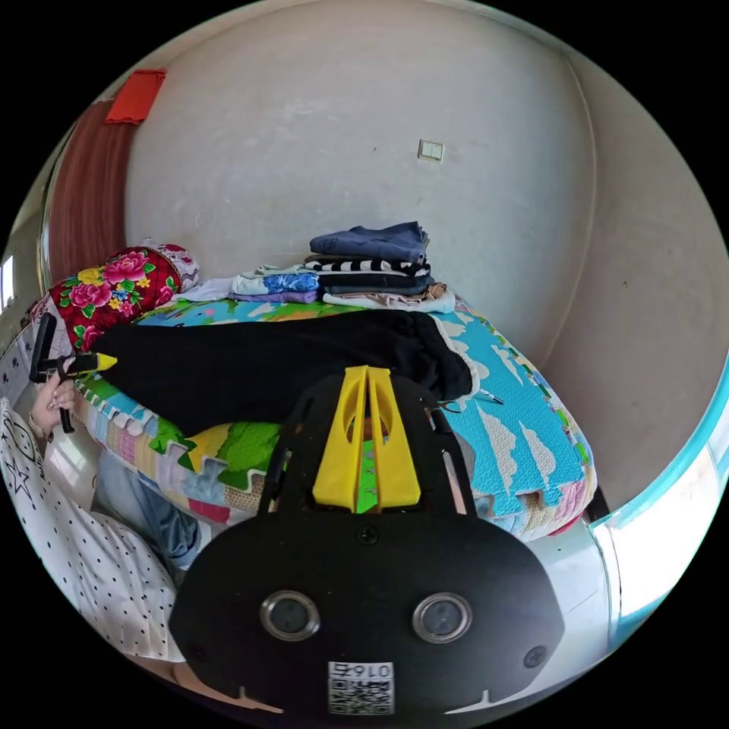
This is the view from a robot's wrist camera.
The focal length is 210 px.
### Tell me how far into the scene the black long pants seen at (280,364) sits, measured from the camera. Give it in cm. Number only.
46.9

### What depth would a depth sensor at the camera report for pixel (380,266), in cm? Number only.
83.8

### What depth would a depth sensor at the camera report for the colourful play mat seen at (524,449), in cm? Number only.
35.5

